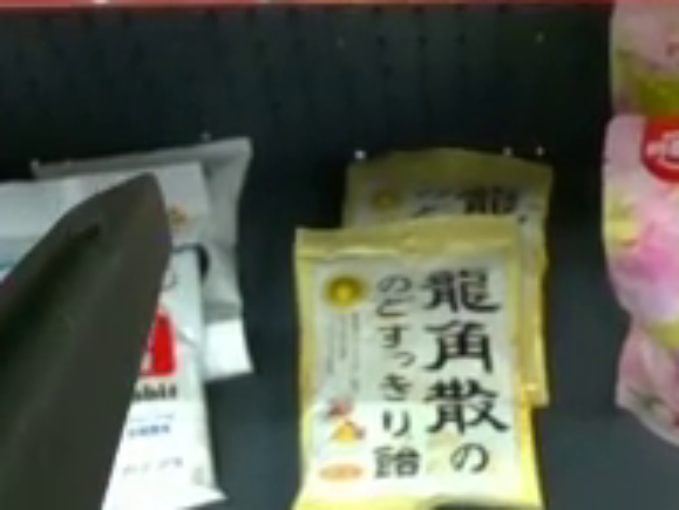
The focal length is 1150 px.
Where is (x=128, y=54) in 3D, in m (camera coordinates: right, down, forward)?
(-0.127, -0.126, 0.749)

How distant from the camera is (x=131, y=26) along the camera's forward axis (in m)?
0.736

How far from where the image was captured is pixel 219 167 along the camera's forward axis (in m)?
0.767

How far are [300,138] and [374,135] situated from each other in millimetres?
50

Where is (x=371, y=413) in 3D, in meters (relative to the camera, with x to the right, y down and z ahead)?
(0.022, 0.092, 0.668)

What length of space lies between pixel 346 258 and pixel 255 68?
0.141 metres

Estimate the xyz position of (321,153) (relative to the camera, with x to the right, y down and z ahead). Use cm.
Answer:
(-0.7, -7.0, 80.2)

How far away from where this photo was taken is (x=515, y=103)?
761 mm

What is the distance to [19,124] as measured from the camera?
2.628 feet

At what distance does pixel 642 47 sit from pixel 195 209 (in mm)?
285

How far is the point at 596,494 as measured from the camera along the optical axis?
64.9cm

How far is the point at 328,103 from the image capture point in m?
0.770

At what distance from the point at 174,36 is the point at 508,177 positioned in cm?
23.1

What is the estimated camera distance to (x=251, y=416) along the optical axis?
694mm

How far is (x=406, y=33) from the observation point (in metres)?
0.723

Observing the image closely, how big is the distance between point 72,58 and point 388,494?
0.342 m

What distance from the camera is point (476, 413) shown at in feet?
2.186
